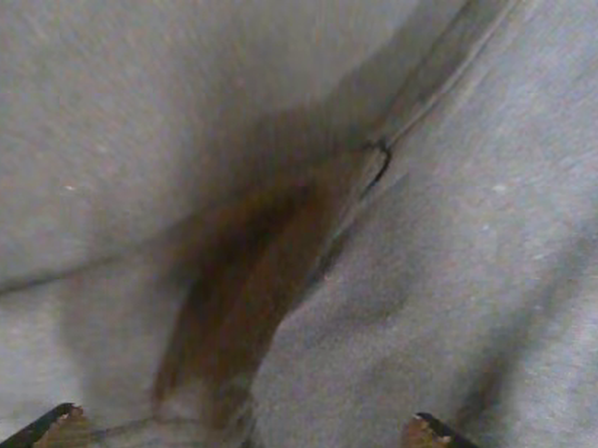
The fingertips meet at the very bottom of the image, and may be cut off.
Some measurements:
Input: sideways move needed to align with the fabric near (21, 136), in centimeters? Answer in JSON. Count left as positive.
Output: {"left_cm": 6.5}
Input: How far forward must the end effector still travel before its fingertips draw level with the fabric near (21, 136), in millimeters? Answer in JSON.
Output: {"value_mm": 67}
